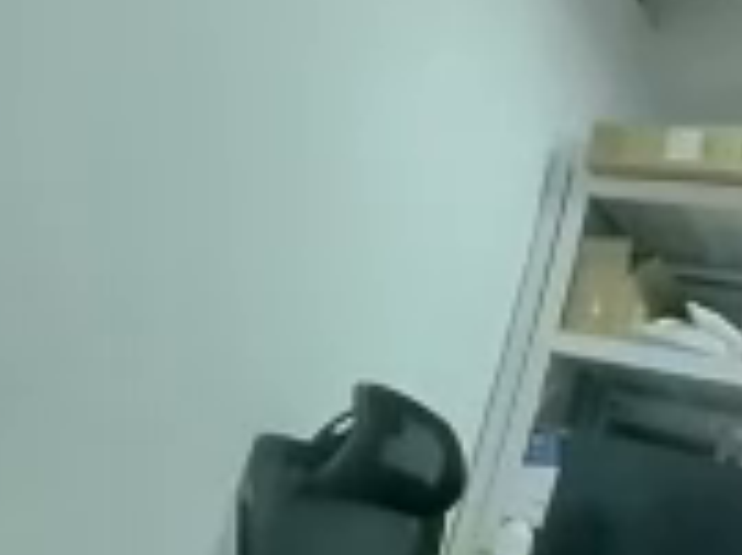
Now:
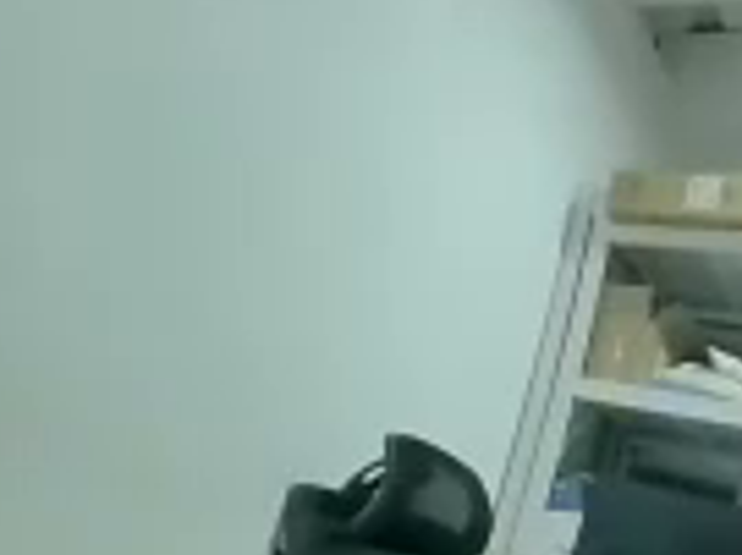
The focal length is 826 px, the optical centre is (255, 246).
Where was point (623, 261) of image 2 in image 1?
[603, 213]
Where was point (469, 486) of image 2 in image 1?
[442, 437]
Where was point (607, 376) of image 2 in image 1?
[585, 330]
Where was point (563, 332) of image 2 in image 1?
[541, 285]
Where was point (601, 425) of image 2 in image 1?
[579, 380]
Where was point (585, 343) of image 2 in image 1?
[563, 296]
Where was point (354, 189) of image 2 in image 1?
[321, 131]
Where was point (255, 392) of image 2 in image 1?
[220, 343]
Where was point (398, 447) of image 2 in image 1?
[370, 397]
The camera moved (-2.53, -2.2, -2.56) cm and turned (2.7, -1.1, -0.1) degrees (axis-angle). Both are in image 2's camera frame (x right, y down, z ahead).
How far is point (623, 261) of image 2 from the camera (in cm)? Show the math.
Same point in image 1: (603, 213)
Lens distortion: too large to triangulate
Estimated depth ~ 209.7 cm
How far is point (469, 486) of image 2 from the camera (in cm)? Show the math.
Same point in image 1: (442, 437)
Lens distortion: too large to triangulate
Estimated depth ~ 125.9 cm
